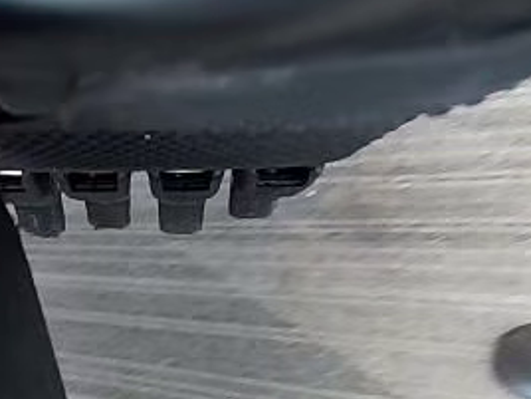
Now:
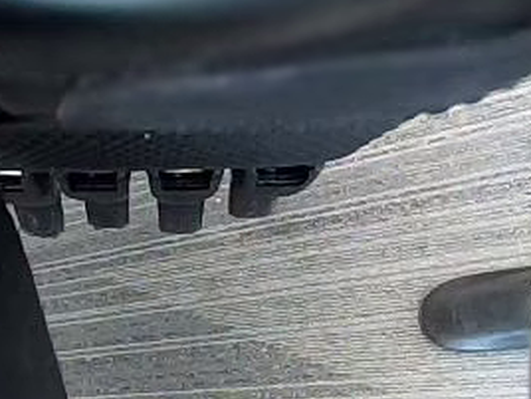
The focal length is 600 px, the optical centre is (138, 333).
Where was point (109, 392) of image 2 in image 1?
[157, 363]
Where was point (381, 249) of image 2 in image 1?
[464, 278]
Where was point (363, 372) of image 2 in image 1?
[417, 397]
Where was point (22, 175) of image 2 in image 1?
on the gripper
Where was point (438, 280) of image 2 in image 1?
[517, 322]
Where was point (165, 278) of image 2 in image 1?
[235, 264]
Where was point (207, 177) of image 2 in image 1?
on the gripper
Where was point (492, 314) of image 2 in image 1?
out of view
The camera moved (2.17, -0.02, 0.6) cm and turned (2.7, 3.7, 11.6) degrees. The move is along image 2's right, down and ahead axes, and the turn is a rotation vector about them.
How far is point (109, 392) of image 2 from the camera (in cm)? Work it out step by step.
Same point in image 1: (157, 363)
Lens distortion: small
Without the rotation = (157, 363) rotated by (-2.7, -3.7, -11.6) degrees = (127, 391)
Disparity in x = 127 - 109 = 18 px
Pixels from centre = 127 - 138 = -11 px
Depth = (focal length × move right - pixels from centre × move ahead) / disparity = (600 × 2.17 - (-11) × 0.6) / 18 = (1302 - (-6.6)) / 18 = 1308.6 / 18 = 72.7 cm
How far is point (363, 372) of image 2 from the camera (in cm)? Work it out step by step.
Same point in image 1: (417, 397)
Lens distortion: small
Without the rotation = (417, 397) rotated by (-2.7, -3.7, -11.6) degrees = (382, 371)
Disparity in x = 382 - 363 = 19 px
Pixels from centre = 382 - 138 = 244 px
Depth = (focal length × move right - pixels from centre × move ahead) / disparity = (600 × 2.17 - 244 × 0.6) / 19 = (1302 - 146.4) / 19 = 1155.6 / 19 = 60.8 cm
